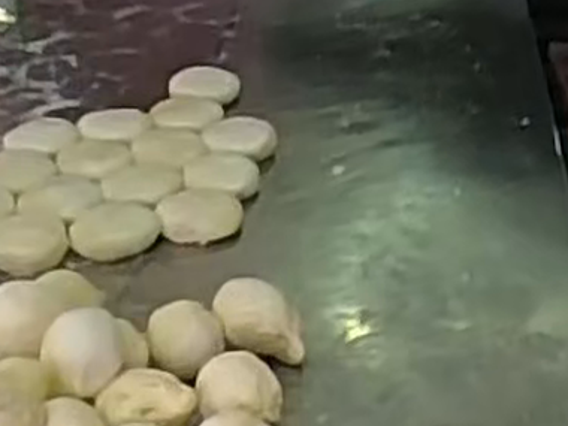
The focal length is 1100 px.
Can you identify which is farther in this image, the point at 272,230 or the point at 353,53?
the point at 353,53

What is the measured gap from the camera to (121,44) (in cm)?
100.7

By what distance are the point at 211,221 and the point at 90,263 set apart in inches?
3.30

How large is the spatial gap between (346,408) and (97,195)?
26.5cm

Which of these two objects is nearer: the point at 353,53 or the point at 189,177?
the point at 189,177

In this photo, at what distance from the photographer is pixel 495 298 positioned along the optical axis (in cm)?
66.2

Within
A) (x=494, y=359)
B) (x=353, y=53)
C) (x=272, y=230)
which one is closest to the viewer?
(x=494, y=359)

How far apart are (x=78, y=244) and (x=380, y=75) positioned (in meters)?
0.335

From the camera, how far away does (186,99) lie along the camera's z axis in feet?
2.869

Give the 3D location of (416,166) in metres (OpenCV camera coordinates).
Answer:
(0.096, -0.033, 0.799)

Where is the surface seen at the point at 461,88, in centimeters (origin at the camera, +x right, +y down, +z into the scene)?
(14.5, -10.2, 90.5)

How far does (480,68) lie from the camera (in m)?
0.934

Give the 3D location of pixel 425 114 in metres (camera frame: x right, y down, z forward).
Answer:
(0.112, -0.078, 0.871)

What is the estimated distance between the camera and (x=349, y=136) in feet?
2.750

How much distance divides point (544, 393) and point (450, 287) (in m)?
0.112

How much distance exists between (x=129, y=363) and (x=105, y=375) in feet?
0.102

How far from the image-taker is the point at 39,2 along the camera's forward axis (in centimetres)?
112.8

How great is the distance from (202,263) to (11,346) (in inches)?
6.80

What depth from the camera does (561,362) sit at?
603 mm

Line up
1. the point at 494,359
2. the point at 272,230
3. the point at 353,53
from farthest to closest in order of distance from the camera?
the point at 353,53, the point at 272,230, the point at 494,359

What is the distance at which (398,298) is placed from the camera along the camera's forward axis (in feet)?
2.156

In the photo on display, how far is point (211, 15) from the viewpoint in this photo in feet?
3.489
